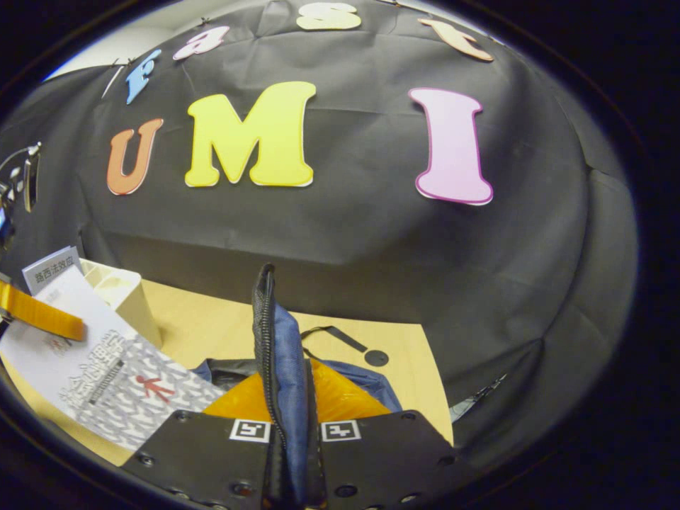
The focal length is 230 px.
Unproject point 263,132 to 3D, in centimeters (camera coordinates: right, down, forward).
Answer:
(-15.8, -31.9, 42.0)

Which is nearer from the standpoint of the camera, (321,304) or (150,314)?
(150,314)

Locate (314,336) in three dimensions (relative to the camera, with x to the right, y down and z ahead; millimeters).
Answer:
(-53, 218, 498)

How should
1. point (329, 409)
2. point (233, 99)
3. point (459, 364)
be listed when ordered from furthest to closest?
point (459, 364), point (233, 99), point (329, 409)

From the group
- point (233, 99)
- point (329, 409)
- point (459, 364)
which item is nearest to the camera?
point (329, 409)

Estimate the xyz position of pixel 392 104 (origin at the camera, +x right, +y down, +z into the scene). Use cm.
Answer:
(13.2, -36.1, 37.2)

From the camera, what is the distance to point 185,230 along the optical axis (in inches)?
19.62

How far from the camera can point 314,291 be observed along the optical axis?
0.53 metres

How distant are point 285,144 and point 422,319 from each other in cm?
59.3

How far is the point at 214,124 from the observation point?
1.357ft

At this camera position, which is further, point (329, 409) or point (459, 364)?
point (459, 364)

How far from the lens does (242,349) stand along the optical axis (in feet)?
1.34

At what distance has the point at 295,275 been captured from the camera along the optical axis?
0.52 metres

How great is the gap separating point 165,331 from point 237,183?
446mm

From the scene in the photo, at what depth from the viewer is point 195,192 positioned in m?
0.47

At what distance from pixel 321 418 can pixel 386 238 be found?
1.357 ft

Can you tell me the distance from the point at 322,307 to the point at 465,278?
363 millimetres

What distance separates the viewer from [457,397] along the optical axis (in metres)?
0.57

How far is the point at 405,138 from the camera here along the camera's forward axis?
1.273ft

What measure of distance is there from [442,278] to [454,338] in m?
0.21

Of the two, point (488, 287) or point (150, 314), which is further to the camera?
point (488, 287)

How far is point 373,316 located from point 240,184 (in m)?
0.50

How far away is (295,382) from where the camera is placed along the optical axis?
4.27 inches
